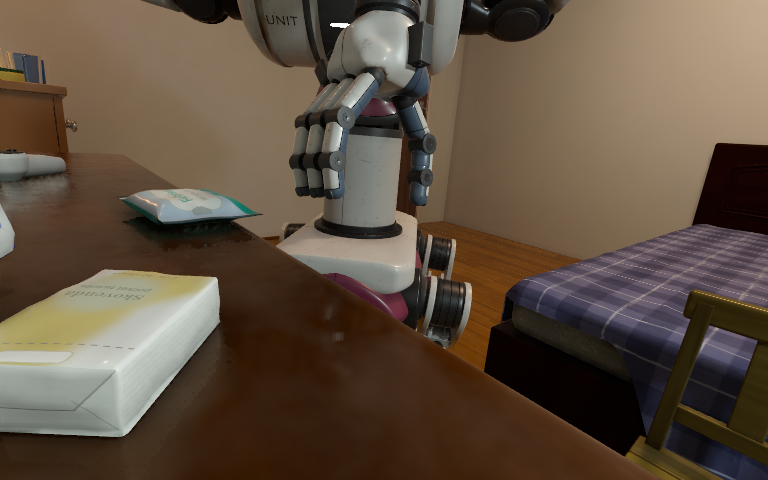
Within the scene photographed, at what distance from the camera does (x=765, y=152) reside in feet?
6.629

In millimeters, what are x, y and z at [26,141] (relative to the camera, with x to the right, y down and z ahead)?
(-924, -255, 996)

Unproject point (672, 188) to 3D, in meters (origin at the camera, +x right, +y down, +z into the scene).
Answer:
(1.788, -0.319, 2.388)

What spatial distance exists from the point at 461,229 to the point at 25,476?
3.538 meters

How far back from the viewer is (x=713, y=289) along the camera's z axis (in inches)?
41.51

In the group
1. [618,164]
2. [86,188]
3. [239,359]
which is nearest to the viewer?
[239,359]

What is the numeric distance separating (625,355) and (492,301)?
1.153 m

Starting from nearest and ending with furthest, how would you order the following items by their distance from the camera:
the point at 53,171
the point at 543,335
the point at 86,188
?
1. the point at 86,188
2. the point at 53,171
3. the point at 543,335

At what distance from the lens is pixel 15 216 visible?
1.087ft

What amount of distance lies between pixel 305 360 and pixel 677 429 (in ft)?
2.917

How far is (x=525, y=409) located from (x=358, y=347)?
0.071 m

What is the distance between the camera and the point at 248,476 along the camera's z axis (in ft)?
0.340

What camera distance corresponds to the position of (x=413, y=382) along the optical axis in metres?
0.150

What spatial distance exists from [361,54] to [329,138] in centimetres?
7.6

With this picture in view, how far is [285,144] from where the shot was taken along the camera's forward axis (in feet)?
8.578

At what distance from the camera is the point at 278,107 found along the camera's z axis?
2.521m

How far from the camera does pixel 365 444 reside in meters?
0.118

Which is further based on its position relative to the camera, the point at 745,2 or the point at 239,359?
the point at 745,2

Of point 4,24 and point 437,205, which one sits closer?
point 4,24

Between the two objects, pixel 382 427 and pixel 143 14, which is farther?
pixel 143 14

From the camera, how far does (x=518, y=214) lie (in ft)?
10.546

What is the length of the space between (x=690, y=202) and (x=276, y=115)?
2630 millimetres

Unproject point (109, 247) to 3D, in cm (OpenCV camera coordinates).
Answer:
(-19.5, 0.5, 27.3)
